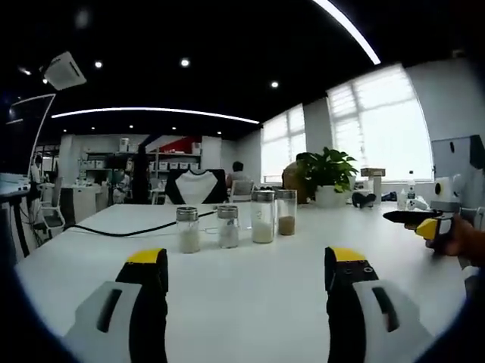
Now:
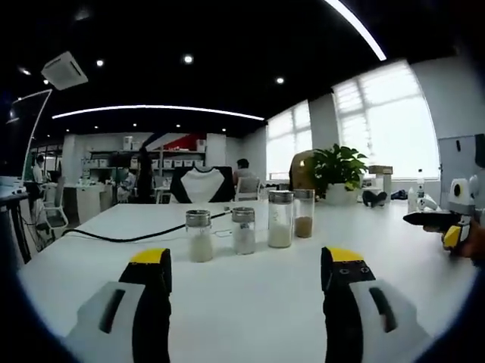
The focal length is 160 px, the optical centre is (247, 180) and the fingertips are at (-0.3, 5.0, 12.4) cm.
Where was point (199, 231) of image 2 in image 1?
[188, 226]
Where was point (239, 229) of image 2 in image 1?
[225, 226]
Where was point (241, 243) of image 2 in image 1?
[226, 237]
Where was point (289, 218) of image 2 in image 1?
[272, 217]
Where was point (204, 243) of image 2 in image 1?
[193, 237]
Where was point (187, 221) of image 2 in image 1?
[177, 216]
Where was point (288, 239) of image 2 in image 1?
[270, 235]
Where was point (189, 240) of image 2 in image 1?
[179, 234]
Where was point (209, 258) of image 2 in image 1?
[196, 250]
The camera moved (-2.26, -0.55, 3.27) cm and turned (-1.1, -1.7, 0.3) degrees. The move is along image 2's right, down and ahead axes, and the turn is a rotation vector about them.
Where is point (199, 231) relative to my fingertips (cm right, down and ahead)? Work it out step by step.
In image 1: (188, 226)
Lens distortion: small
Corrected for the turn = (188, 226) rotated by (1.1, 1.7, -0.3) degrees = (194, 223)
Shift in y = 223 − 231 = -8 px, too small to triangulate
Depth ≈ 24.5 cm
Right of the camera ≈ -7.9 cm
Down from the camera ≈ 8.5 cm
From the fingertips = (right, down, depth) − fingertips = (-7.9, 8.5, 24.5) − (-0.3, 5.0, 12.4) = (-7.6, 3.5, 12.1) cm
Would the fingertips close on that exact spot? no
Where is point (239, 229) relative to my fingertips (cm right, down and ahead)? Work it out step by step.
In image 1: (225, 226)
Lens distortion: small
Corrected for the turn = (225, 226) rotated by (1.1, 1.7, -0.3) degrees = (230, 223)
Shift in x = 230 − 239 = -9 px, too small to triangulate
Depth ≈ 28.4 cm
Right of the camera ≈ -1.4 cm
Down from the camera ≈ 9.1 cm
From the fingertips = (right, down, depth) − fingertips = (-1.4, 9.1, 28.4) − (-0.3, 5.0, 12.4) = (-1.1, 4.1, 16.0) cm
Would the fingertips close on that exact spot? no
